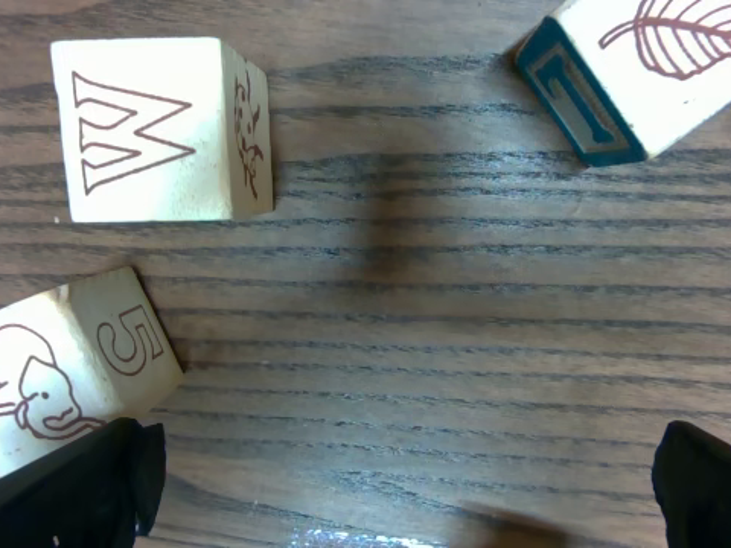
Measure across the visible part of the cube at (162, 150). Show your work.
True span ≈ 3.0 cm
Edge pixels: (159, 38), (165, 220)
Apparent span = √((165 − 159)² + (220 − 38)²) = 182 px
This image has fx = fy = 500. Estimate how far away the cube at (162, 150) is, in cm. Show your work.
Depth = focal length × true span ÷ apparent span = 500 × 3.0 ÷ 182 = 8.2 cm
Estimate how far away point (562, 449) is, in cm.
12.3
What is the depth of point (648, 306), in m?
0.117
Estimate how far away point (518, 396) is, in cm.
12.1
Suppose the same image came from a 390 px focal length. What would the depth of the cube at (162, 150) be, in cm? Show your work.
Depth = focal length × true span ÷ apparent span = 390 × 3.0 ÷ 182 = 6.4 cm
